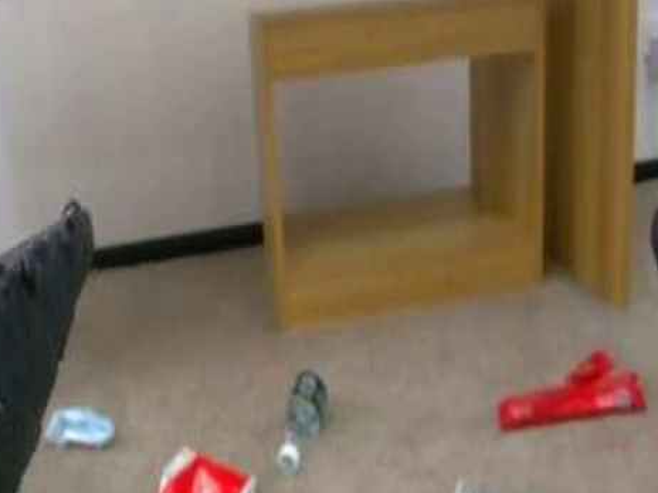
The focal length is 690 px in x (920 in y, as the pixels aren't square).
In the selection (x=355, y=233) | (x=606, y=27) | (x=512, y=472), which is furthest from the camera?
(x=355, y=233)

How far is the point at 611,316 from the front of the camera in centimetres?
133.0

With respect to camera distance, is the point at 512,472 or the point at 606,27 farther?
the point at 606,27

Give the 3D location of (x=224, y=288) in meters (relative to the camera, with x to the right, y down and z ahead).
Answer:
(-0.246, 0.074, 1.608)

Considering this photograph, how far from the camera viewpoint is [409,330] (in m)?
1.35

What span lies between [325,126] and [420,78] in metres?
0.28

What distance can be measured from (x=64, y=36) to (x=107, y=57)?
10.8cm

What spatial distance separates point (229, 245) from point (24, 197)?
529mm

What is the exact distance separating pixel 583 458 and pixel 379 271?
0.55m

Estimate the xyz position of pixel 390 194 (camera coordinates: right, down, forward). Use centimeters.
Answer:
(17.0, -10.8, 188.6)

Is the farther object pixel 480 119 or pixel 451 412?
pixel 480 119

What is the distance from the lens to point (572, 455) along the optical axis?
3.248ft

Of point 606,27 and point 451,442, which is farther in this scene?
point 606,27

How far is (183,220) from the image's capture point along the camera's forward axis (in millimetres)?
1809

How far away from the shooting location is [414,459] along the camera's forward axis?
101.3 cm

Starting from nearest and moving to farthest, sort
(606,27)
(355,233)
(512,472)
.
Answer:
(512,472) < (606,27) < (355,233)

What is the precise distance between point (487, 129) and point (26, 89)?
3.759ft

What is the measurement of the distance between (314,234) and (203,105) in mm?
419

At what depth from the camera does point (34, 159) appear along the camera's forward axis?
5.645ft

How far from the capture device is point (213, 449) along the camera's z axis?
3.524ft

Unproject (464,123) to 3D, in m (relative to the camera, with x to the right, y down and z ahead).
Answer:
(0.373, -0.254, 1.880)

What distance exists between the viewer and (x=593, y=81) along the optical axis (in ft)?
4.46

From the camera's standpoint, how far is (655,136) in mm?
2008
